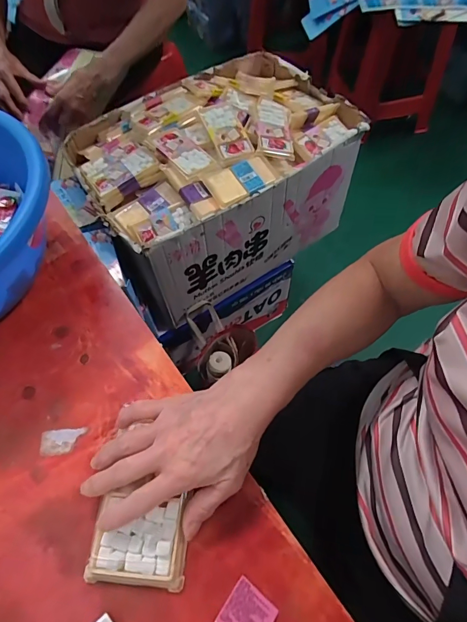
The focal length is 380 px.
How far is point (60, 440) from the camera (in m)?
0.369
